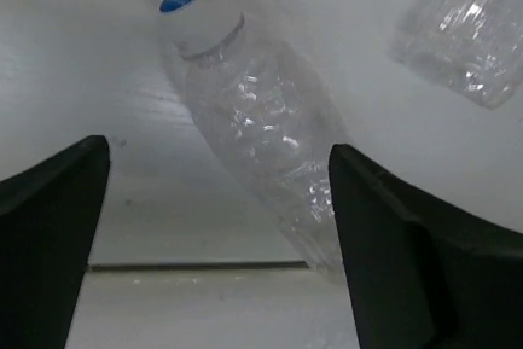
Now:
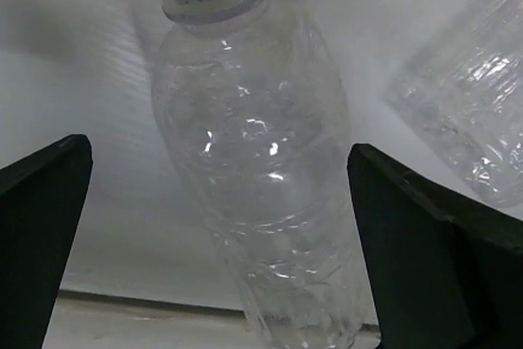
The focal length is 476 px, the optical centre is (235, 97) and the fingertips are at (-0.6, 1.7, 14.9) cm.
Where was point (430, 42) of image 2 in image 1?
[412, 7]
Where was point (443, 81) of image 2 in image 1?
[430, 32]
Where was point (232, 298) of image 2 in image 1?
[292, 251]
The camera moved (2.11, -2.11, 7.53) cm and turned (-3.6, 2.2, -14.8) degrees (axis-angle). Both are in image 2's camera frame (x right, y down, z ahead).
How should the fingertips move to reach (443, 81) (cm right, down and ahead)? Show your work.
Same point in image 1: (430, 32)
Lens distortion: small
Without the rotation = (430, 32) rotated by (3.6, -2.2, 14.8) degrees = (424, 52)
Shift in y = 52 - 81 = -29 px
Pixels from centre = 52 - 97 = -45 px
Depth = (focal length · move down - pixels from centre · move ahead) / shift = (476 · (-2.11) - (-45) · 7.53) / (-29) = (-1004.36 - (-338.85)) / (-29) = -665.51 / (-29) = 22.9 cm
Right of the camera = (x - centre x) · depth / focal length = (443 - 235) · 22.9 / 476 = 10.0 cm
Down from the camera = (y - centre y) · depth / focal length = (81 - 97) · 22.9 / 476 = -0.8 cm
From the fingertips = (right, down, depth) - fingertips = (10.0, -0.8, 22.9) - (-0.6, 1.7, 14.9) = (10.6, -2.5, 8.0) cm
Between the fingers? no
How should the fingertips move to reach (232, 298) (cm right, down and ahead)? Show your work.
Same point in image 1: (292, 251)
Lens distortion: small
Without the rotation = (292, 251) rotated by (3.6, -2.2, 14.8) degrees = (236, 225)
Shift in y = 225 - 298 = -73 px
Pixels from centre = 225 - 97 = 128 px
Depth = (focal length · move down - pixels from centre · move ahead) / shift = (476 · (-2.11) - 128 · 7.53) / (-73) = (-1004.36 - 963.84) / (-73) = -1968.2 / (-73) = 27.0 cm
Right of the camera = (x - centre x) · depth / focal length = (232 - 235) · 27.0 / 476 = -0.2 cm
Down from the camera = (y - centre y) · depth / focal length = (298 - 97) · 27.0 / 476 = 11.4 cm
From the fingertips = (right, down, depth) - fingertips = (-0.2, 11.4, 27.0) - (-0.6, 1.7, 14.9) = (0.4, 9.7, 12.1) cm
Between the fingers? no
